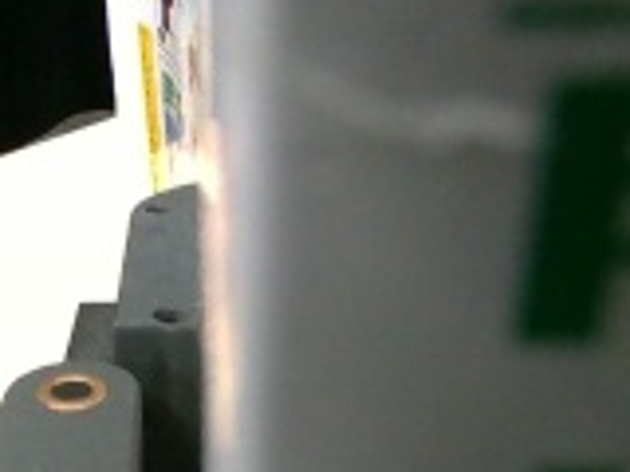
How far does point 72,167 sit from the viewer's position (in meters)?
0.659

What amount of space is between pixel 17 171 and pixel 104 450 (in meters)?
0.624

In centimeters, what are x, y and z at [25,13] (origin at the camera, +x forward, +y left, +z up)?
(160.6, 56.8, 43.7)

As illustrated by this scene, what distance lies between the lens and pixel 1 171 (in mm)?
652

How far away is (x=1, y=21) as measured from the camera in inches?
62.11

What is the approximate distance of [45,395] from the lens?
77 mm

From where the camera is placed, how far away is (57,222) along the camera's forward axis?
584 mm

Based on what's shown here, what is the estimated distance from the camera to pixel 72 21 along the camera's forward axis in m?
1.688

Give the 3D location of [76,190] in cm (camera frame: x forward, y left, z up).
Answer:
(62.8, 18.0, 3.4)

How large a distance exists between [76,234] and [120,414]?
51.5 centimetres

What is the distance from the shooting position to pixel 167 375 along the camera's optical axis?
87 mm

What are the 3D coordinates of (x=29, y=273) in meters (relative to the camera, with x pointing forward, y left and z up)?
(0.527, 0.182, -0.024)

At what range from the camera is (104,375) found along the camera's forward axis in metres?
0.081

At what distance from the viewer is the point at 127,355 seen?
0.086 meters
